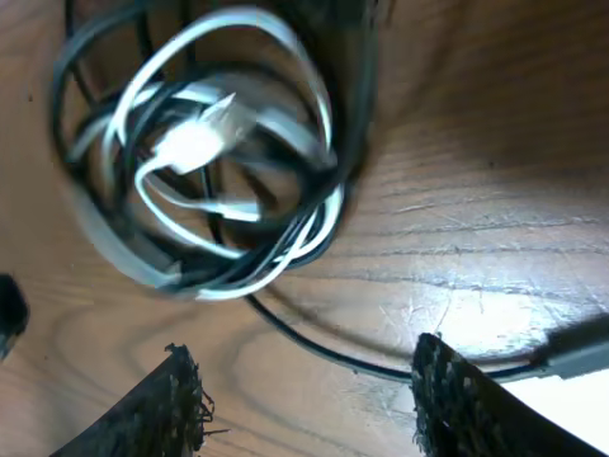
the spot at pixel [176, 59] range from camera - 188 millimetres
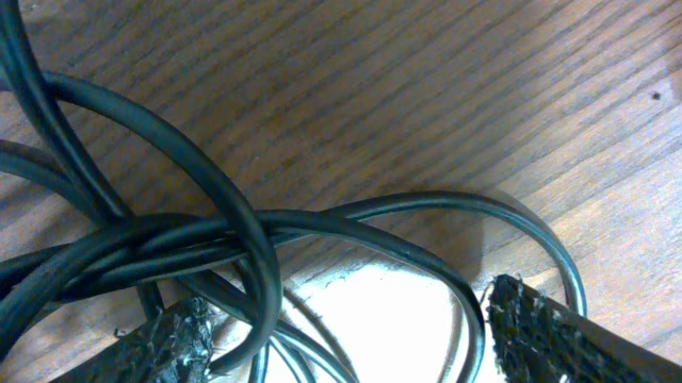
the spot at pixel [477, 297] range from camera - 107 millimetres
